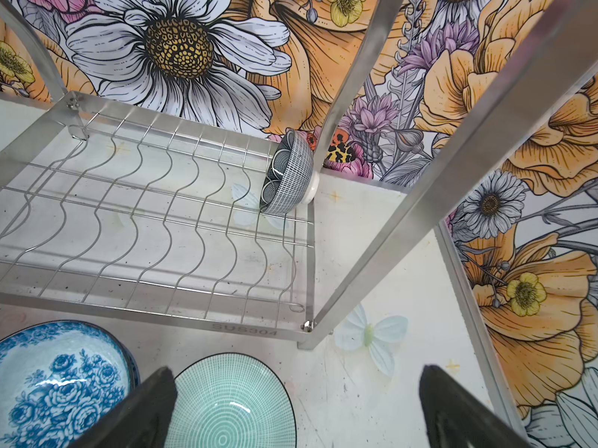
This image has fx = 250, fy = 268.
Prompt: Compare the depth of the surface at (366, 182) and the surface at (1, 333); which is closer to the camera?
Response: Going with the surface at (1, 333).

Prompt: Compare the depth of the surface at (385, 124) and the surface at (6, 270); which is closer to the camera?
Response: Going with the surface at (6, 270).

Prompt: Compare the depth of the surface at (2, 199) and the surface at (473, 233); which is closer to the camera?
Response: Going with the surface at (2, 199).

